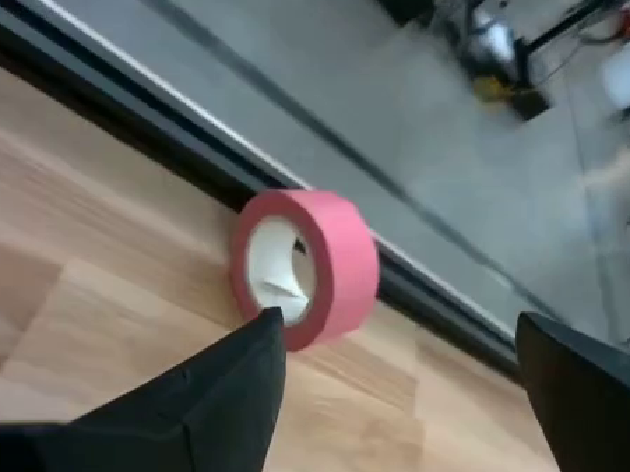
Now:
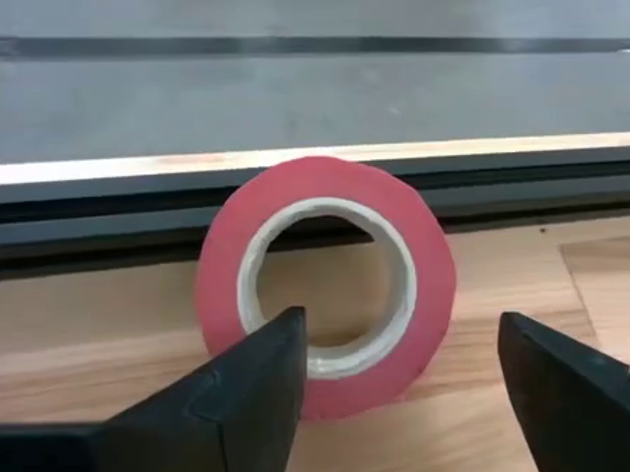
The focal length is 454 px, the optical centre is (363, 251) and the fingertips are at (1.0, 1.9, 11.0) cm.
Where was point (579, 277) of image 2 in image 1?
[419, 363]
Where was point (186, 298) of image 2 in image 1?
[218, 229]
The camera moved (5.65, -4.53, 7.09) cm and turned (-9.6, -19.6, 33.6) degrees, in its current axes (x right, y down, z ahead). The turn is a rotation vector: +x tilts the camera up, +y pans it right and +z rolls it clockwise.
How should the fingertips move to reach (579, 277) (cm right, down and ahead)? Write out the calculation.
In image 1: (419, 363)
Lens distortion: small
Corrected for the turn = (419, 363) rotated by (9.6, 19.6, -33.6) degrees = (617, 195)
Shift in y = 195 - 277 = -82 px
Pixels from centre = 195 - 251 = -56 px
Depth = (focal length * move down - pixels from centre * move ahead) / shift = (454 * (-4.53) - (-56) * 7.09) / (-82) = (-2056.62 - (-397.04)) / (-82) = -1659.58 / (-82) = 20.2 cm
Right of the camera = (x - centre x) * depth / focal length = (579 - 363) * 20.2 / 454 = 9.6 cm
Down from the camera = (y - centre y) * depth / focal length = (277 - 251) * 20.2 / 454 = 1.2 cm
From the fingertips = (right, down, depth) - fingertips = (9.6, 1.2, 20.2) - (1.0, 1.9, 11.0) = (8.6, -0.7, 9.2) cm
Between the fingers? no
